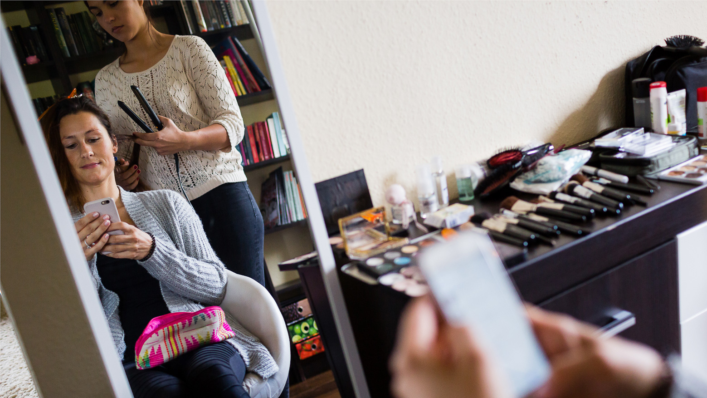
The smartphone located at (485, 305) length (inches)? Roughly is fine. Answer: roughly 6 inches
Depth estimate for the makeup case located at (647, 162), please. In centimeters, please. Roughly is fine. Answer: roughly 115 centimeters
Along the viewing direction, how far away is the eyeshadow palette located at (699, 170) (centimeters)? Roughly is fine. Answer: roughly 113 centimeters
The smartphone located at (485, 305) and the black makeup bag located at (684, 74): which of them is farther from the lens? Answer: the black makeup bag
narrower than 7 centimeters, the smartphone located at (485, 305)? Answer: yes
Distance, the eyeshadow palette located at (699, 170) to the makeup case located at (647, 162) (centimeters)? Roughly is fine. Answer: roughly 8 centimeters
